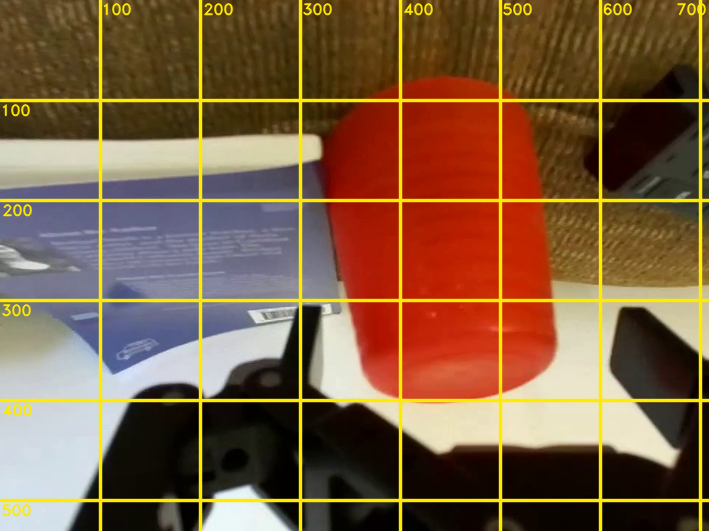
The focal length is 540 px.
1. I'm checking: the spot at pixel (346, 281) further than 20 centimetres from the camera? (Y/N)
N
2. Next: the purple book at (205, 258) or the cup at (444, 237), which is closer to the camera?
The cup
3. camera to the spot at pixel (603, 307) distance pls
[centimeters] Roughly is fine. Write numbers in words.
Thirty-seven centimetres
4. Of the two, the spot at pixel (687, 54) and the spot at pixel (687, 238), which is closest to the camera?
The spot at pixel (687, 54)
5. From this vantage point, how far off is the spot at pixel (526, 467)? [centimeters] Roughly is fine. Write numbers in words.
Nine centimetres
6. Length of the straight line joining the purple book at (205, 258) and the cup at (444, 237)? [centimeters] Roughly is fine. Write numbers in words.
Eleven centimetres
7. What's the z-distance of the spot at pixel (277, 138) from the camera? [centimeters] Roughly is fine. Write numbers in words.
Sixteen centimetres
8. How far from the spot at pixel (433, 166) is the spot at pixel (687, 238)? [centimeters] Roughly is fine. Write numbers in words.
Fourteen centimetres
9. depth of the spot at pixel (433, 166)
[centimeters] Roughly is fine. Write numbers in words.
Sixteen centimetres
